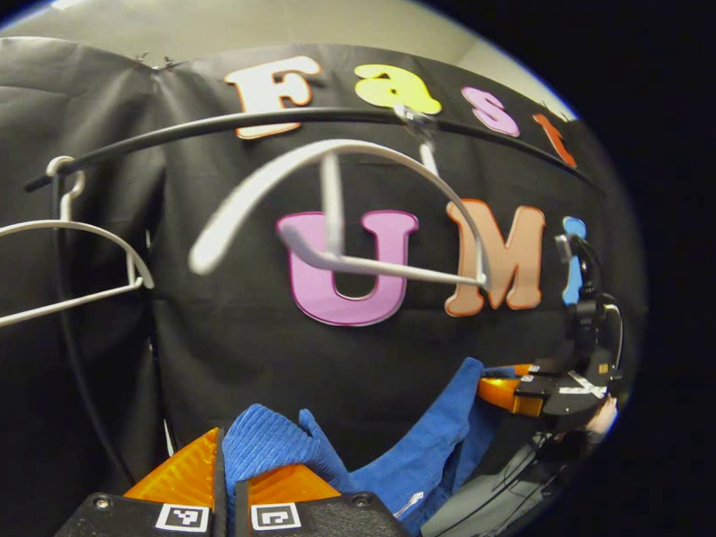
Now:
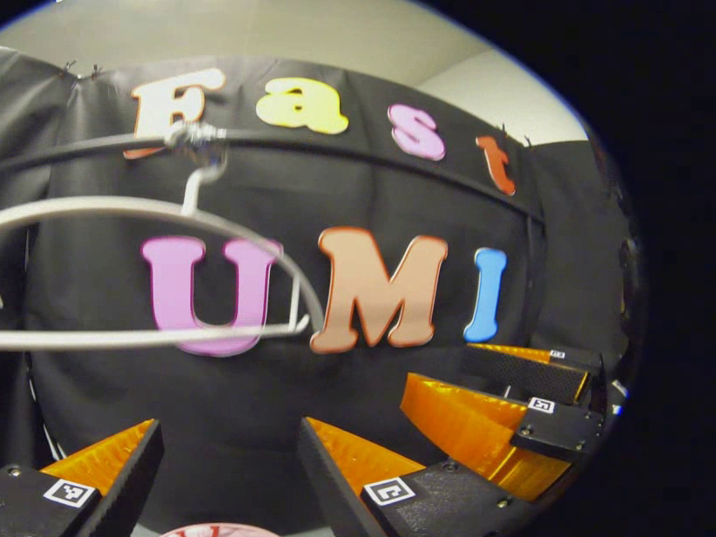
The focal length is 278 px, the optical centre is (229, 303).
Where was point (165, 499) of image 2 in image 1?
hidden
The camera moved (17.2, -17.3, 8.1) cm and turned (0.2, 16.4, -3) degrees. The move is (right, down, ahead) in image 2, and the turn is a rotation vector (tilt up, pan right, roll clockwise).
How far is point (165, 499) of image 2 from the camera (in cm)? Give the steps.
In image 1: hidden, so can't triangulate
Depth by eye: about 62.9 cm
